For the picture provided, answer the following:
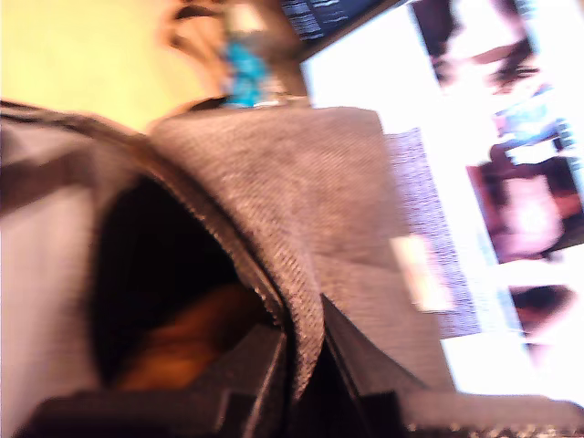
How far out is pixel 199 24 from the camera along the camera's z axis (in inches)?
25.88

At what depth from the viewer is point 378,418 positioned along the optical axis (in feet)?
0.20

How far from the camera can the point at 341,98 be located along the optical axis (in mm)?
575

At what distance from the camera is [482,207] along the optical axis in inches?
19.20

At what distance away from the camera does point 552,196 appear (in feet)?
1.48

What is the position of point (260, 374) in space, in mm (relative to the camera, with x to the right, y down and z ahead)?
(-8, 31, 83)

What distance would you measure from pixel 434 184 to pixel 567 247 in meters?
0.16

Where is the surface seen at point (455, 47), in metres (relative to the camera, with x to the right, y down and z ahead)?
(0.187, -0.206, 0.494)

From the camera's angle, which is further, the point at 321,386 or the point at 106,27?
the point at 106,27

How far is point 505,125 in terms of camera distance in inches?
18.53

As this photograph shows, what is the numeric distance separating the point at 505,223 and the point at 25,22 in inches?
22.57

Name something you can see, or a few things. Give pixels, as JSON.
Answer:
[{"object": "pale tag", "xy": [421, 269]}, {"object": "socks", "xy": [182, 338]}]

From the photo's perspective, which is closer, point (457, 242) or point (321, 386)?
point (321, 386)

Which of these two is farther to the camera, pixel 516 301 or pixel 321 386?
pixel 516 301

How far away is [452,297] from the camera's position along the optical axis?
51.1 centimetres

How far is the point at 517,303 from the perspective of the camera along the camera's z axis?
0.47 metres

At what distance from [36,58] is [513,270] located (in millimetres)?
571

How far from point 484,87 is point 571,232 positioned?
18.7cm
